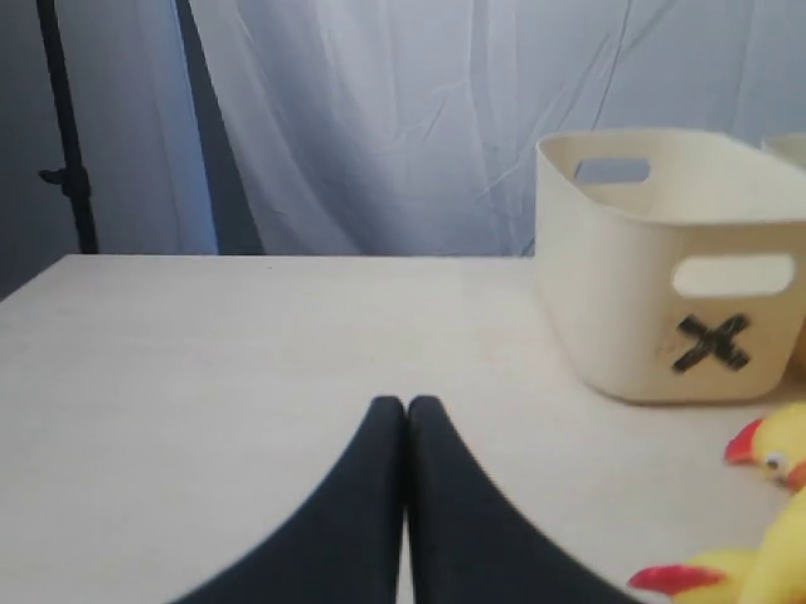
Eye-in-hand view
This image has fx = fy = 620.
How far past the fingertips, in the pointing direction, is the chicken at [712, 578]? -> about 10.6 cm
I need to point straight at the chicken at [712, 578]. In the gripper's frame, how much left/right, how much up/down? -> right by 13.2 cm / down by 14.6 cm
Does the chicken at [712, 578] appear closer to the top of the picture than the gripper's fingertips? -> no
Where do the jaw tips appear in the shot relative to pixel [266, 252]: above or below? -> below
